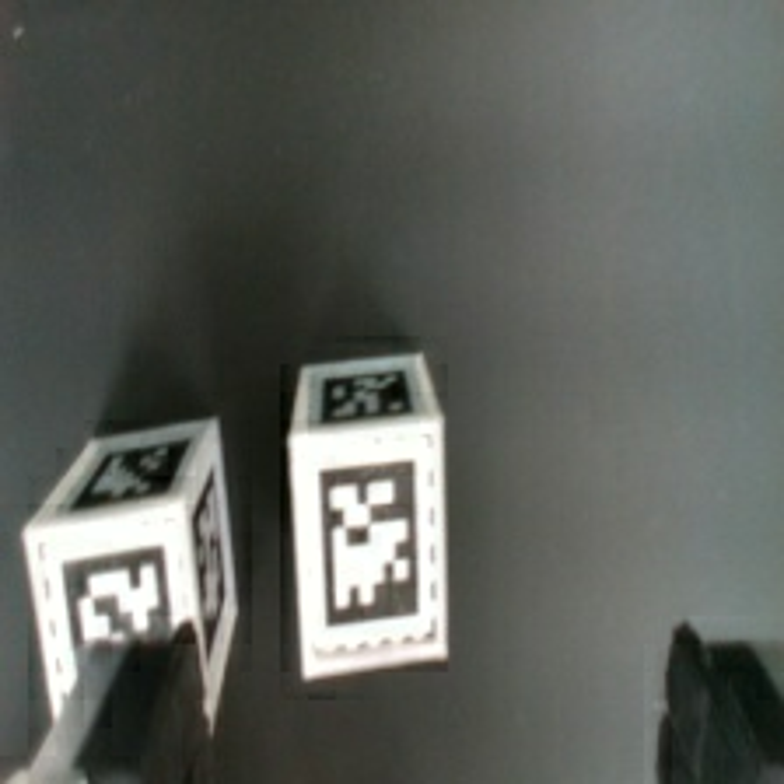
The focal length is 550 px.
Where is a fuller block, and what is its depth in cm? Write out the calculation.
Pixel: (365, 439)
Opposite edges: (296, 518), (443, 514)
Apparent span = sqrt((443 - 296)**2 + (518 - 514)**2) = 147 px
Actual span ~ 3.0 cm
Distance = focal length * actual span / apparent span = 550 * 3.0 / 147 = 11.2 cm
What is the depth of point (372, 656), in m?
0.12
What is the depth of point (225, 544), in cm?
13.7
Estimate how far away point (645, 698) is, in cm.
16.0
